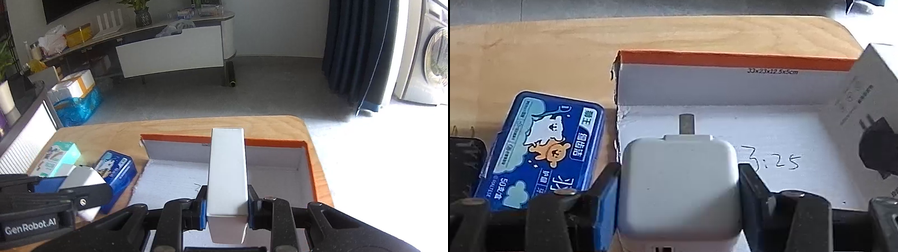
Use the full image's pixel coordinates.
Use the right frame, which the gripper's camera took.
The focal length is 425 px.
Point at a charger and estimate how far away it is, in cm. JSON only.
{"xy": [679, 192], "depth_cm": 12.5}
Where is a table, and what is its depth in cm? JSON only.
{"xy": [456, 58], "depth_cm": 30.3}
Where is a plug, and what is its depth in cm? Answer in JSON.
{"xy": [453, 169], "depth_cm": 21.3}
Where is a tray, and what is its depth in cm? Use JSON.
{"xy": [728, 62], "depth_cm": 28.6}
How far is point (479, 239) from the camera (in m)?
0.079
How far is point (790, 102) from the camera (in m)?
0.316
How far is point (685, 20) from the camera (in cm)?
38.1
